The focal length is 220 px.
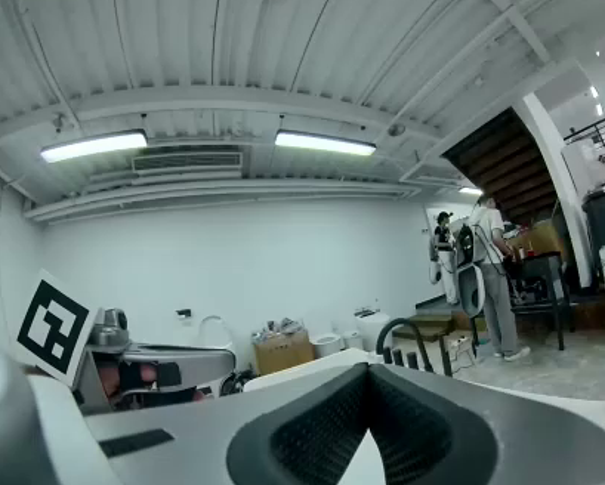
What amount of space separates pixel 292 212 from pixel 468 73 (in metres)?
4.273

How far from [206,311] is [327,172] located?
3888mm

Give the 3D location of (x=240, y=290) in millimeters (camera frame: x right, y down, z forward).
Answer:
(-1212, 913, 4360)

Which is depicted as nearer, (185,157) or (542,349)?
(542,349)

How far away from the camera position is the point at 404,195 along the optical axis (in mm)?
5823

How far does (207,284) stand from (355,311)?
311.1 cm

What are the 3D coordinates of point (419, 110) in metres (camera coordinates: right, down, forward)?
(1.966, -2.422, 3.280)

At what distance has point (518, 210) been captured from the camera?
13.885ft

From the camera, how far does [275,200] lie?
498.6 cm

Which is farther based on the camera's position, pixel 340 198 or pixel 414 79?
pixel 340 198

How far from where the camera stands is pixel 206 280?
13.997 feet

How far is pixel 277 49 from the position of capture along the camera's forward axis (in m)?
2.240

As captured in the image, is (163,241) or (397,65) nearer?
(397,65)

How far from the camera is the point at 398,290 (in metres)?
5.248

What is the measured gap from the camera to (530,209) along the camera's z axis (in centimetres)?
388.5

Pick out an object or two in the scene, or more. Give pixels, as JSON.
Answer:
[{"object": "spout", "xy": [401, 321]}]

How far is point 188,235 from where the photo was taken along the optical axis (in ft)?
14.439

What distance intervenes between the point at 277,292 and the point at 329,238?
1646 millimetres
